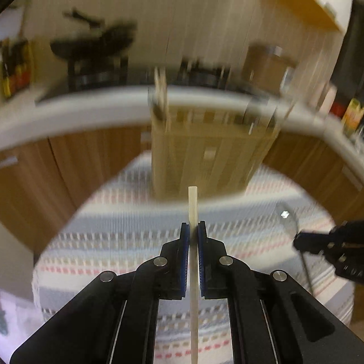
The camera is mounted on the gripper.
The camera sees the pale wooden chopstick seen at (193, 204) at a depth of 13 centimeters.
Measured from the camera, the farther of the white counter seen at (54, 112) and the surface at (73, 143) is the surface at (73, 143).
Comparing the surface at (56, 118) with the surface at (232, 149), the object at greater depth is the surface at (56, 118).
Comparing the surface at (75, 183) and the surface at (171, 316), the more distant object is the surface at (75, 183).
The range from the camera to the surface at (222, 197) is 30 centimeters.
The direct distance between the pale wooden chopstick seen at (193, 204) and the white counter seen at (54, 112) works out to 32 centimeters.
